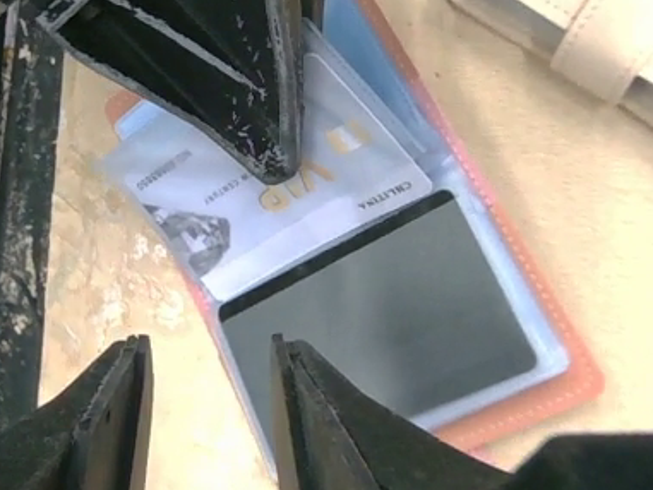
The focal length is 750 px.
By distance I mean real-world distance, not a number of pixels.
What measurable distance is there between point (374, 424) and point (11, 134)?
0.239 meters

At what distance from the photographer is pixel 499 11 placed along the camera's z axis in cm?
23.6

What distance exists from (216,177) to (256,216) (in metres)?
0.018

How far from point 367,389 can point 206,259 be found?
0.067 metres

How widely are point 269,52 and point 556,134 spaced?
0.101 meters

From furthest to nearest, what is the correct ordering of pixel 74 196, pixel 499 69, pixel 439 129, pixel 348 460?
pixel 74 196, pixel 499 69, pixel 439 129, pixel 348 460

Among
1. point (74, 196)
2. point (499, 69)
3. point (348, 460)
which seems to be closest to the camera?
point (348, 460)

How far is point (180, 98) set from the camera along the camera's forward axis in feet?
0.645

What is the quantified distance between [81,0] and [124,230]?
0.118m

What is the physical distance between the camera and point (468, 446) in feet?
0.773

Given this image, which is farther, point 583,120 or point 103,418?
point 583,120

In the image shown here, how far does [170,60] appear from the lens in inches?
7.40

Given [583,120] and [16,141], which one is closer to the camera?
[583,120]

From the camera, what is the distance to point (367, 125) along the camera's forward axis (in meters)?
0.205

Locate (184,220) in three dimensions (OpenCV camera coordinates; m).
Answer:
(-0.048, -0.008, 0.246)

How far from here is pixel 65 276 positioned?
0.272 metres

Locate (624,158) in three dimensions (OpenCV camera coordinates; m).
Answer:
(0.087, -0.026, 0.232)

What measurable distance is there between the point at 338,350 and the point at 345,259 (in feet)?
0.090

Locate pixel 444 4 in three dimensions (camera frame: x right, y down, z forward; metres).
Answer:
(0.038, -0.079, 0.246)

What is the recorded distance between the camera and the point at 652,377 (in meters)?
0.227

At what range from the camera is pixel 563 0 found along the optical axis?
0.210 metres

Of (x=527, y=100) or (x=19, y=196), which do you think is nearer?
(x=527, y=100)

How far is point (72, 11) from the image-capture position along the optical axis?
16.6 centimetres
